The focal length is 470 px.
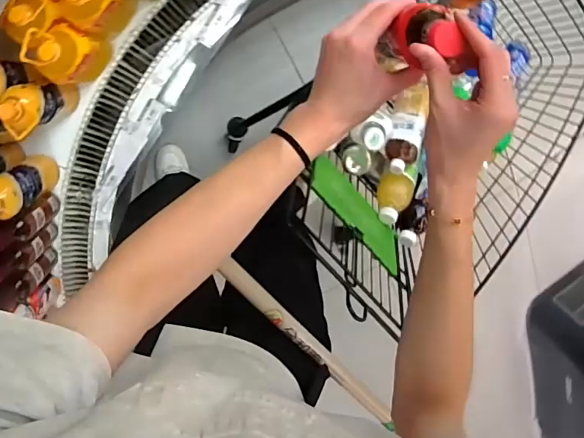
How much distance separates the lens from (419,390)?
44.4cm

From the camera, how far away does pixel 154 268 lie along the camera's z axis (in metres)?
0.390

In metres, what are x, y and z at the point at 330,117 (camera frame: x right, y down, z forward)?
(0.039, -0.094, 0.440)

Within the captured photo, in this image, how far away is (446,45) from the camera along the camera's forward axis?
358 mm

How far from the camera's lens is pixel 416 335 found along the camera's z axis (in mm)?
455

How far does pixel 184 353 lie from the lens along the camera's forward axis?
1.718 feet

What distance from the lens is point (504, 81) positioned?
13.89 inches

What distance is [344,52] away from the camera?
41.2cm

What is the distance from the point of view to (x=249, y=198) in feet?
1.445

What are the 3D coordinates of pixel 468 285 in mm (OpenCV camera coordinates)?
(176, 68, 435)

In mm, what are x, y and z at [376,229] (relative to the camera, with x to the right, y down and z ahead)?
(177, 24, 961)

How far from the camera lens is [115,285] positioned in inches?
14.68
